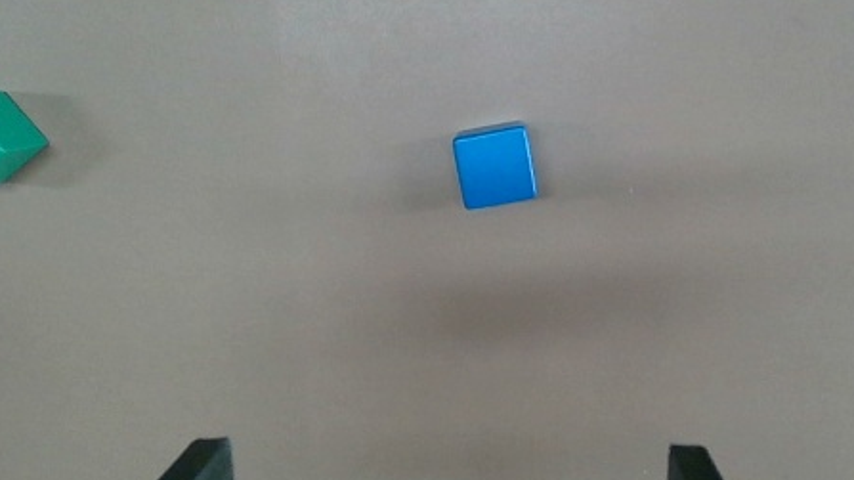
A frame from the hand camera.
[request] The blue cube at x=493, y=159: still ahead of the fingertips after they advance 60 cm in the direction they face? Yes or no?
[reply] no
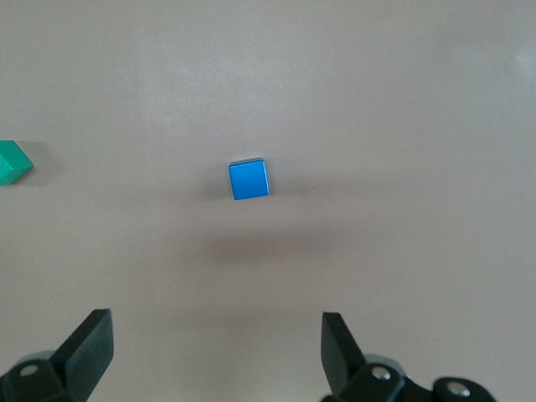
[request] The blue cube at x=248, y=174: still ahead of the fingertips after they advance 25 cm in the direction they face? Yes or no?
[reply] yes
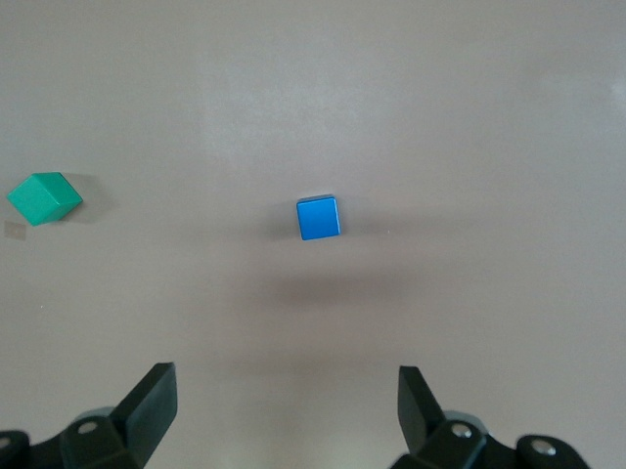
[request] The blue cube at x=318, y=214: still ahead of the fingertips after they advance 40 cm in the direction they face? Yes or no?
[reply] no
